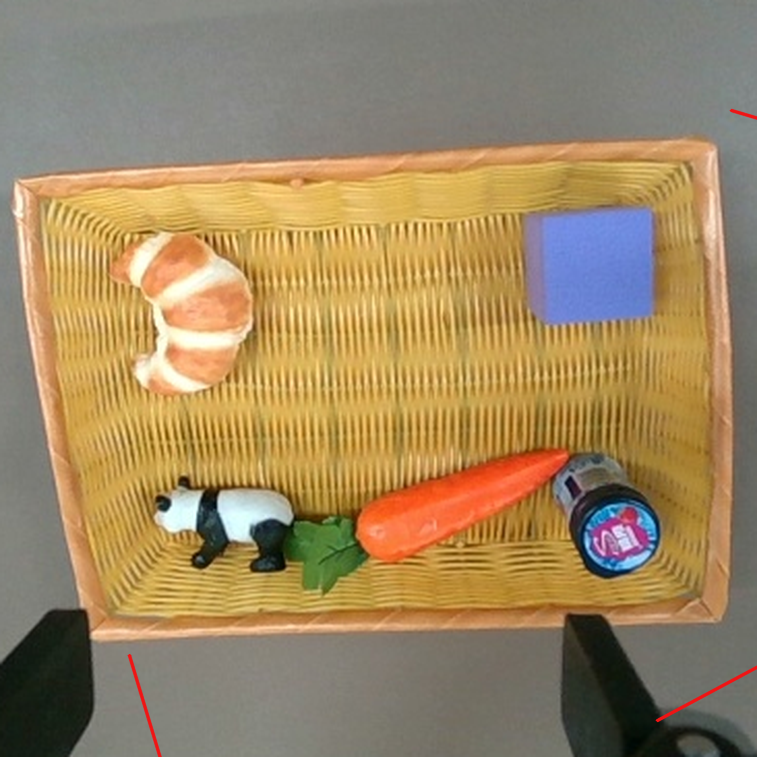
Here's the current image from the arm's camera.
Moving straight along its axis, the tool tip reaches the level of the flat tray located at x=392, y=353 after 35.9 cm.
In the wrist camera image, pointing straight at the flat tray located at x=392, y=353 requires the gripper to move up.
